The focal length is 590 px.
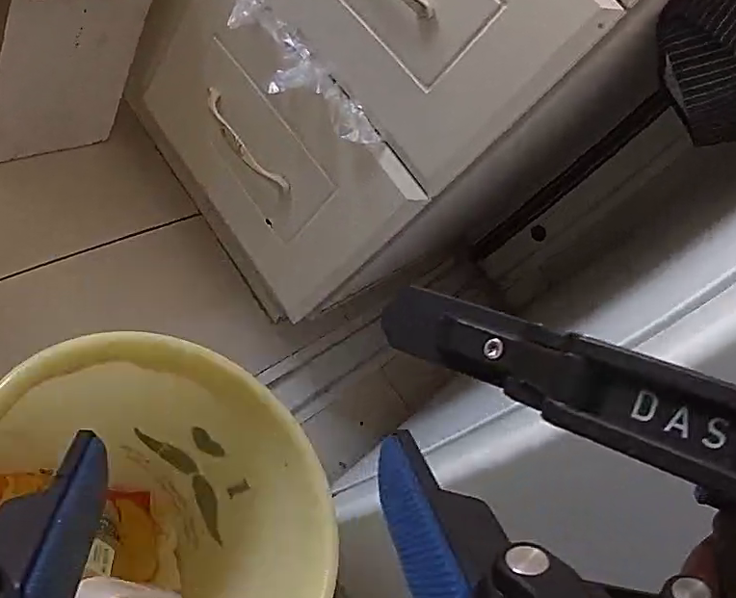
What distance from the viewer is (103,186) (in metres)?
0.662

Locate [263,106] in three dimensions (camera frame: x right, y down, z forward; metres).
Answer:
(-0.095, -0.184, 0.540)

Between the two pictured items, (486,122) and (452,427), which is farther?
(452,427)

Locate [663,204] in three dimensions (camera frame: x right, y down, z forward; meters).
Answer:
(0.482, -0.145, 0.865)

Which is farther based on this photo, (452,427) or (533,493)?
(452,427)

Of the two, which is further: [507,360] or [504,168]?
[504,168]

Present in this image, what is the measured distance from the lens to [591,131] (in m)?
0.870

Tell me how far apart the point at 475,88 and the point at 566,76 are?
0.071m

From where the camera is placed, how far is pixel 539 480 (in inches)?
13.19

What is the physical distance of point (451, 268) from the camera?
1014mm

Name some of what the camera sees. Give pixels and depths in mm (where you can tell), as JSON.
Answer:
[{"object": "grey appliance", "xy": [678, 351]}, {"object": "yellow bin", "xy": [243, 591], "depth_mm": 361}]

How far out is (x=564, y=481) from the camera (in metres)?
0.326

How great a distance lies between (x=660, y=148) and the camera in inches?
32.94

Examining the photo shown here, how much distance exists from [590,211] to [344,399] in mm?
528

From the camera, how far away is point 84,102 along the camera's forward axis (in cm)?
60.8

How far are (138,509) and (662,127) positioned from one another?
34.34 inches

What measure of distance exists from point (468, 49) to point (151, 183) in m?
0.463

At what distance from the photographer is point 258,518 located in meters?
0.378
